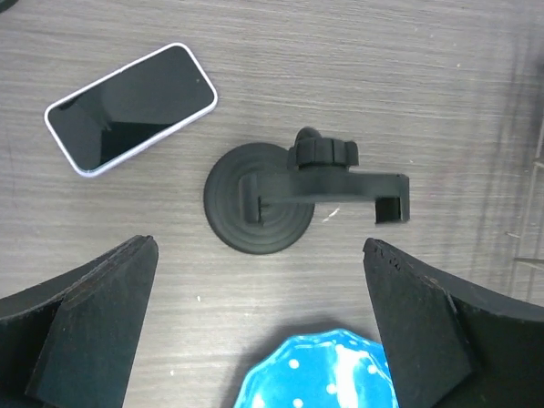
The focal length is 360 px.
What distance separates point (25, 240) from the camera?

It's 12.6 inches away.

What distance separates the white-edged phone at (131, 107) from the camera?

It's 13.2 inches away.

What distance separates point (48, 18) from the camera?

It's 13.2 inches away.

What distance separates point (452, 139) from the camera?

It's 16.3 inches away.

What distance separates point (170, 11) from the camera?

It's 14.1 inches away.

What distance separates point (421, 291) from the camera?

It's 3.8 inches away.

